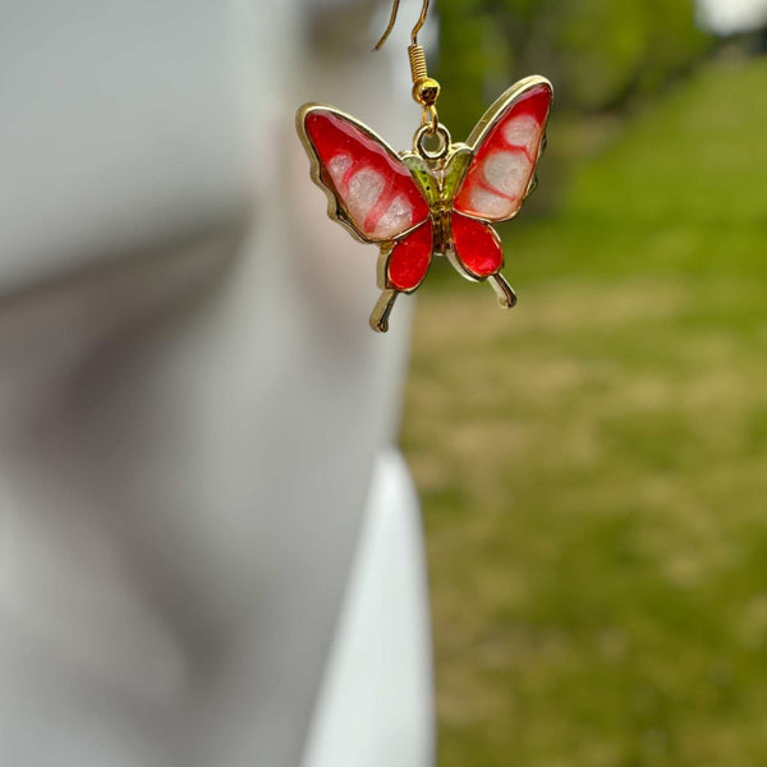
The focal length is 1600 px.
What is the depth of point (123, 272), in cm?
13.8
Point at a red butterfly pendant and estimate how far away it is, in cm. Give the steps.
Pixel: (430, 188)
Endpoints: (327, 211), (534, 168)
Apparent size = sqrt((534 - 327)^2 + (211 - 168)^2) = 211 px
True size: about 2.1 cm
Distance = focal length * true size / apparent size = 1600 * 2.1 / 211 = 15.9 cm
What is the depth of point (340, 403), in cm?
16.9
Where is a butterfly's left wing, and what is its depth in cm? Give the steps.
Pixel: (499, 173)
Endpoints: (465, 270), (534, 76)
Apparent size = sqrt((534 - 465)^2 + (270 - 76)^2) = 206 px
True size: about 2.1 cm
Distance = focal length * true size / apparent size = 1600 * 2.1 / 206 = 16.3 cm
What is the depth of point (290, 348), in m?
0.158
